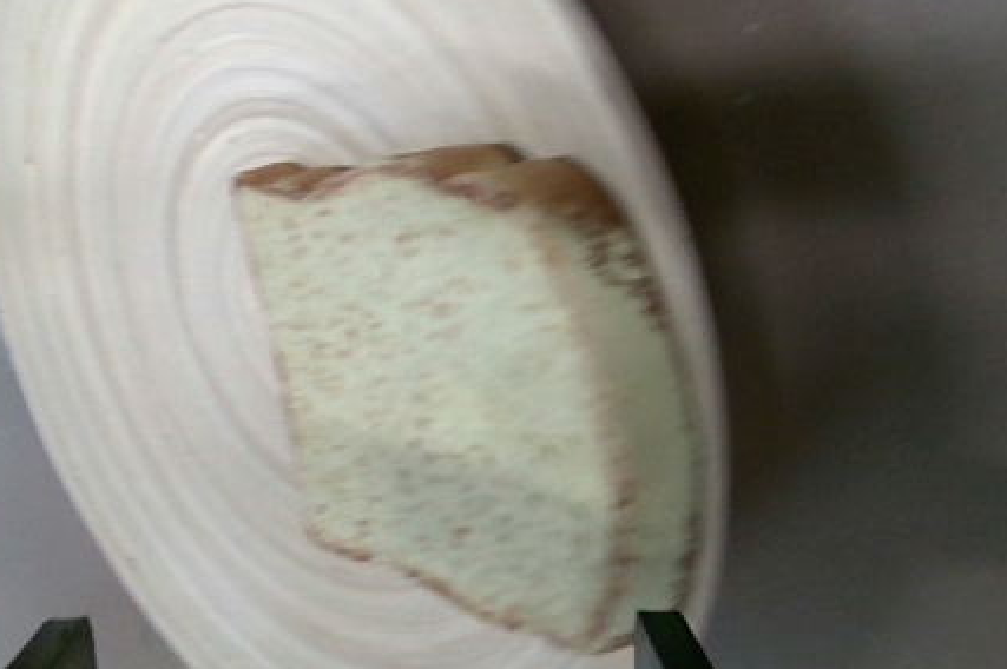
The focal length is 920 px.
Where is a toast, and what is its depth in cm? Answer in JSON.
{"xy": [453, 413], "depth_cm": 20.3}
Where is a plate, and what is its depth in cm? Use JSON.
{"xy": [187, 38], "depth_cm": 27.0}
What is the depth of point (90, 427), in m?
0.35
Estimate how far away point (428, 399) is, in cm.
20.9
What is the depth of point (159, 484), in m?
0.34
